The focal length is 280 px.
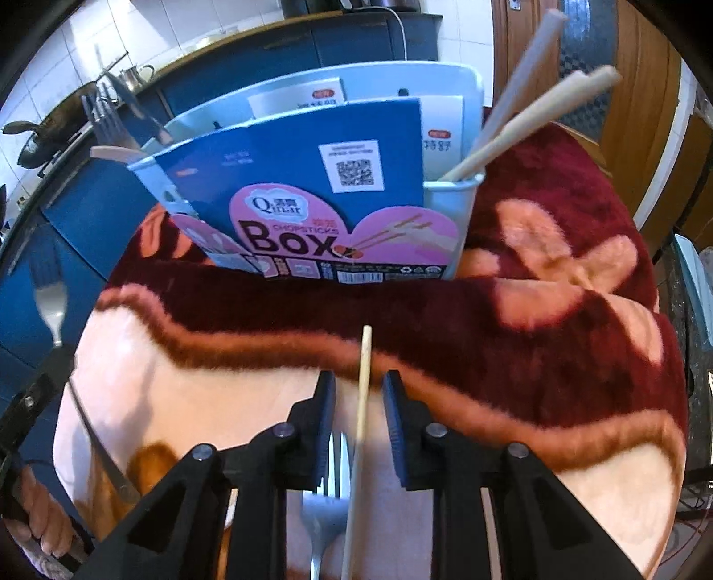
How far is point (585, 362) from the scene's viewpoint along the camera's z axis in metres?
0.109

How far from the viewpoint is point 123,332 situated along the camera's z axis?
0.182 m

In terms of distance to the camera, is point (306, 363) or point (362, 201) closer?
point (362, 201)

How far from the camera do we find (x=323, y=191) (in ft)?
0.329

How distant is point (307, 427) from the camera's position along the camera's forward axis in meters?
0.083

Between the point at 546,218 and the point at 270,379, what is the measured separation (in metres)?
0.217

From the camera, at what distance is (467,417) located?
113 millimetres

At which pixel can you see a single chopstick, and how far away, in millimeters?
(362, 389), 126 millimeters

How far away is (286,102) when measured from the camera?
118 millimetres

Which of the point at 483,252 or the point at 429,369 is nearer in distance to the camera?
the point at 429,369

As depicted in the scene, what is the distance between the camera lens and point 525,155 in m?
0.206

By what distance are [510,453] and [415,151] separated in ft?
0.329

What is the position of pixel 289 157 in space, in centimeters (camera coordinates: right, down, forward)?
(-2.5, -5.5, 8.6)

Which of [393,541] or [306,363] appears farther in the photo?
[306,363]

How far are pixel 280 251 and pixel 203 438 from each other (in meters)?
0.118

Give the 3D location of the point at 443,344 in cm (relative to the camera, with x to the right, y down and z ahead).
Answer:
(4.3, 1.7, 13.2)

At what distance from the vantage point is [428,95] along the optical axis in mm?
103

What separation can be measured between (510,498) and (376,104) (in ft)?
0.392
